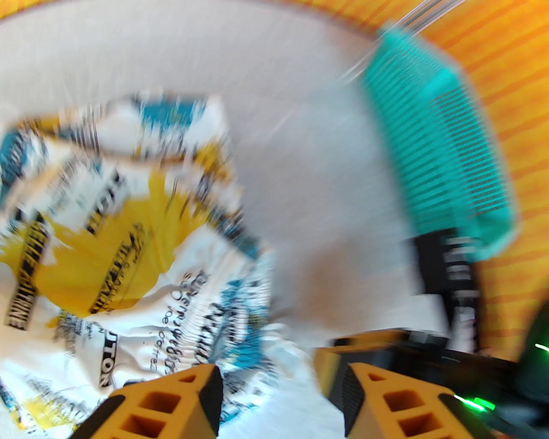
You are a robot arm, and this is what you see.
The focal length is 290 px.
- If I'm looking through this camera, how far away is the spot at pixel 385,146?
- 361 millimetres.
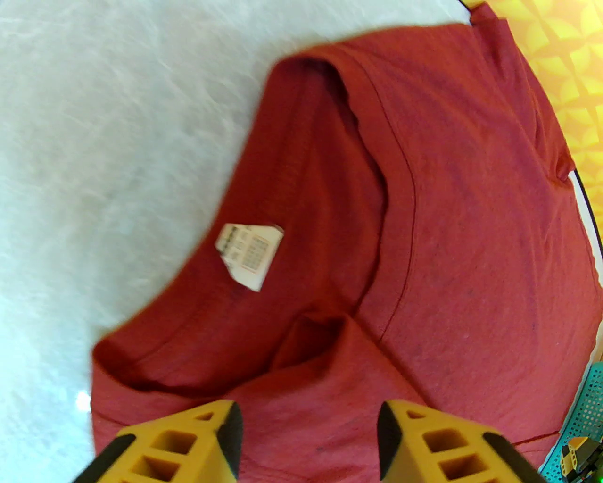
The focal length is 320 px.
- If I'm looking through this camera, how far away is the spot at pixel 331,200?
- 145 millimetres.
